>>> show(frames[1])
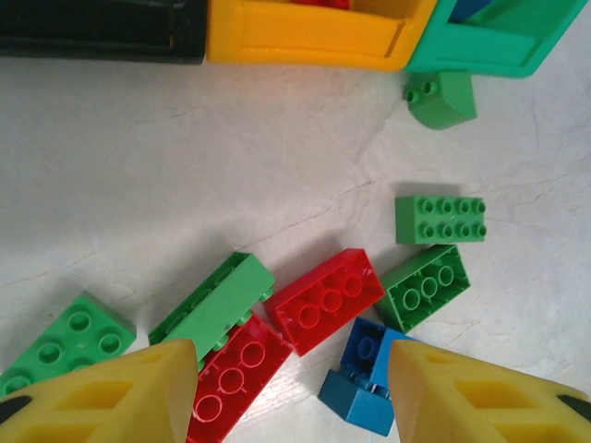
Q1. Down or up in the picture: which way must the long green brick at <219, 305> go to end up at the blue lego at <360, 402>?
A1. down

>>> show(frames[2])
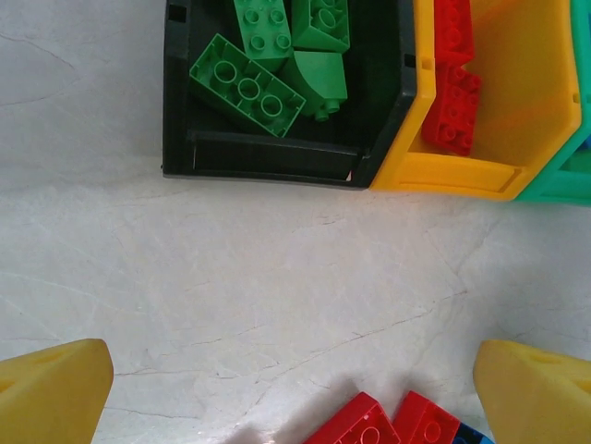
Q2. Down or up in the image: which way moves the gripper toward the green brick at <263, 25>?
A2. up

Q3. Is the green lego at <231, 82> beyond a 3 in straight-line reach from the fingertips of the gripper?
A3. yes

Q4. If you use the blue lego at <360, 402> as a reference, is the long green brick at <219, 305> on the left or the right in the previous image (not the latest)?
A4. left

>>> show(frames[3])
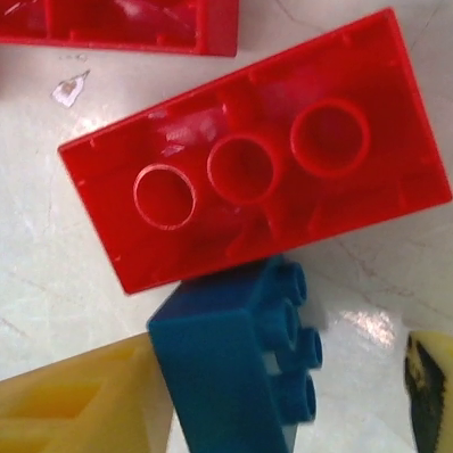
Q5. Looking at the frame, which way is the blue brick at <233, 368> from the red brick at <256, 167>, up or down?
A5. down

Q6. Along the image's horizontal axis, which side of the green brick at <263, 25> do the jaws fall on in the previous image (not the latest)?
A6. right

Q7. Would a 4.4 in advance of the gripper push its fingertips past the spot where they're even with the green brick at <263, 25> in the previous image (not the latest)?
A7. no

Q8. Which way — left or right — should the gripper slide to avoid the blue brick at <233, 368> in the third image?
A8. right

